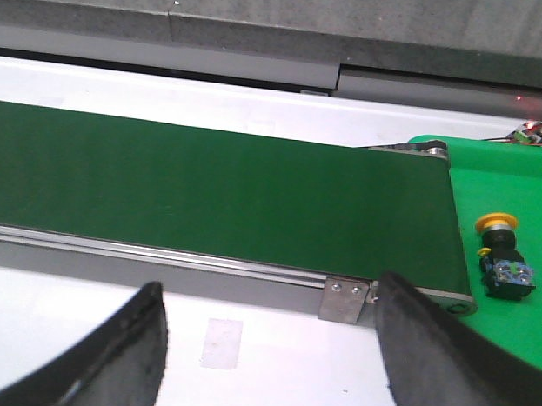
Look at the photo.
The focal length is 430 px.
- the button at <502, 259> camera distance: 39.5 cm.
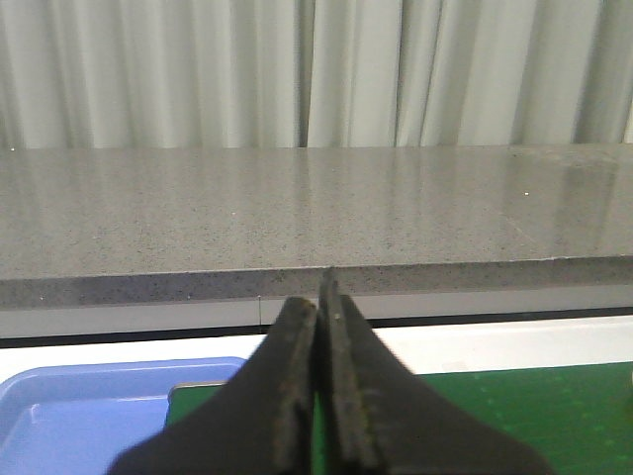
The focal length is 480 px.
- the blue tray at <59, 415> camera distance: 49.8 cm.
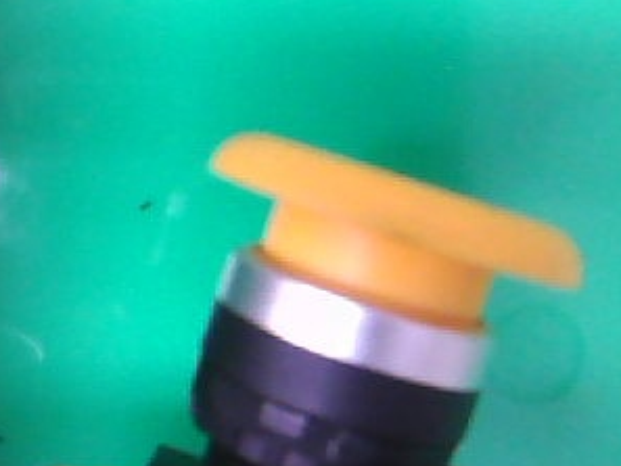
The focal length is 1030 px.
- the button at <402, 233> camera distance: 9.6 cm.
